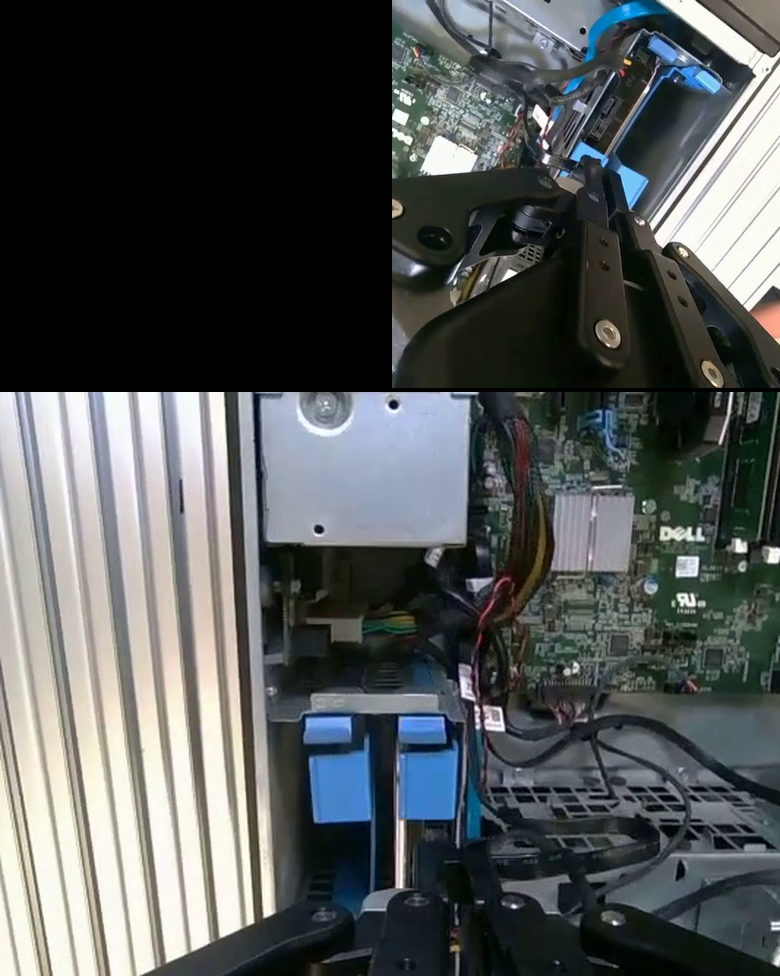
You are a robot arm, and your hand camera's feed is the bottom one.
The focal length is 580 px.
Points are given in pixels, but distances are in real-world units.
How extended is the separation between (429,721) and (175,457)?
0.231 metres

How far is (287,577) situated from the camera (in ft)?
0.677

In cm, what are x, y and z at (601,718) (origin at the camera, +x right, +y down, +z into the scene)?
(12.5, 2.0, 33.9)

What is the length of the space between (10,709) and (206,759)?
0.121 metres

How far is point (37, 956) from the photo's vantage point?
0.385m

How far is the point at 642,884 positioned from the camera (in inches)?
11.10

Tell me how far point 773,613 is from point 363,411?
0.288 m

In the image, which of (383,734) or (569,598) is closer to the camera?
(383,734)

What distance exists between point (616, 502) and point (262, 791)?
242mm

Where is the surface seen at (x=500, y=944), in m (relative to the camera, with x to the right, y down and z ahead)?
(0.018, 0.043, 0.095)

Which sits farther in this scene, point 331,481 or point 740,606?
point 740,606

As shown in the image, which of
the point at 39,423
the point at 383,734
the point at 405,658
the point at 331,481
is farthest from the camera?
the point at 39,423

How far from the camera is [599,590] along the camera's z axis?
328mm

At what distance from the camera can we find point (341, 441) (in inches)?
6.77

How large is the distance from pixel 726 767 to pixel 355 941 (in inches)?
12.42

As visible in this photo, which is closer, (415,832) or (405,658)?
(415,832)

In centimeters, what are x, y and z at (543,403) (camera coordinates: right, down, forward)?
(8.1, -14.9, 30.3)

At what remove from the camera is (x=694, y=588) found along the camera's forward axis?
329 mm

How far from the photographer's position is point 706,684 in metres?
0.344

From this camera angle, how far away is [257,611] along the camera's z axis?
179 mm

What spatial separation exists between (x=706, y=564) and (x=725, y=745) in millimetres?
119

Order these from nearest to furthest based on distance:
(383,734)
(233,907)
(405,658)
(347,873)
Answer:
(383,734) → (405,658) → (347,873) → (233,907)

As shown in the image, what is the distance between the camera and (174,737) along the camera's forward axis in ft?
1.176
